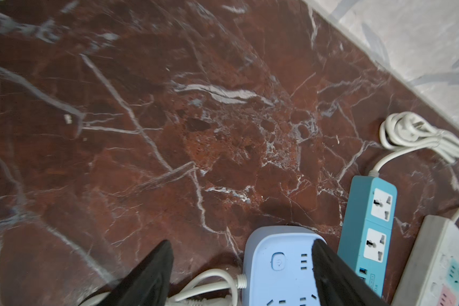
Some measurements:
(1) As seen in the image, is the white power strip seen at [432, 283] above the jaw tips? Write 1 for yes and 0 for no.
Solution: 0.
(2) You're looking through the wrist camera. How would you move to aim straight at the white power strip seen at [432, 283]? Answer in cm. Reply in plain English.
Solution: It needs 27.2 centimeters to the right and 18.8 centimeters down.
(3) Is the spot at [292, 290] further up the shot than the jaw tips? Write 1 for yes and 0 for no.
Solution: 0.
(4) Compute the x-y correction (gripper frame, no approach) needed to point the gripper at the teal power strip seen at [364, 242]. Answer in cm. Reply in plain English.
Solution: Aligning the claw with the teal power strip seen at [364, 242] in gripper coordinates takes 15.7 centimeters to the right and 11.4 centimeters down.
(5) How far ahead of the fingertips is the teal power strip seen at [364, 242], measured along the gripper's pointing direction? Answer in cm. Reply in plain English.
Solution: Something like 8.9 centimeters.
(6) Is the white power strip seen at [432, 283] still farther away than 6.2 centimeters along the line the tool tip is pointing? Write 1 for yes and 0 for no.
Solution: 1
